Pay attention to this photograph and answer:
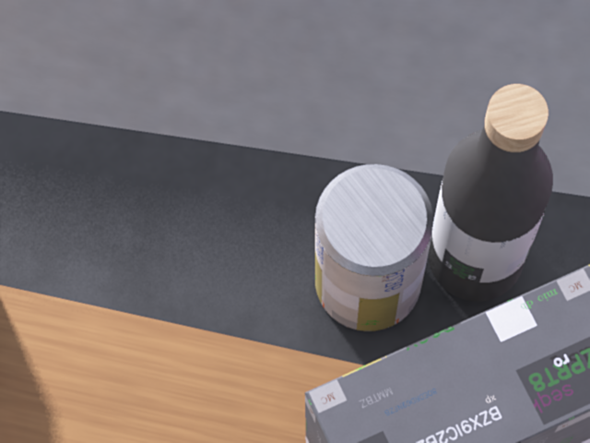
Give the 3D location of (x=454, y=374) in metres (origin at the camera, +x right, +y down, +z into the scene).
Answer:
(0.077, 0.073, 0.813)

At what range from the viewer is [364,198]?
0.947 m

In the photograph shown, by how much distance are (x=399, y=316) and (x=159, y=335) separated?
149 mm

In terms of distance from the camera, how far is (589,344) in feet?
2.682

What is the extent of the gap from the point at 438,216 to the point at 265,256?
0.133m

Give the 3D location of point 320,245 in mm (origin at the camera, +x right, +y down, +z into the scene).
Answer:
(14, 14, 949)

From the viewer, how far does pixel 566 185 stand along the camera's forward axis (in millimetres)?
1682

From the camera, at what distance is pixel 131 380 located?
1.039m

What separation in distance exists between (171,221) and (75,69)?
1.857 feet

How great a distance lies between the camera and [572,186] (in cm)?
168.2

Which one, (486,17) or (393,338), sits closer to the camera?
(393,338)

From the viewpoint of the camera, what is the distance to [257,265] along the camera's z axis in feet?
3.486

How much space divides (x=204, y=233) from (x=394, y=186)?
0.550ft

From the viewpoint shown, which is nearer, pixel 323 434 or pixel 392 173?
pixel 323 434

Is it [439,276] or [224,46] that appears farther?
[224,46]

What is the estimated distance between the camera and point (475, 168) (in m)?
0.899

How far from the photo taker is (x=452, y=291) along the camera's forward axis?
3.442ft
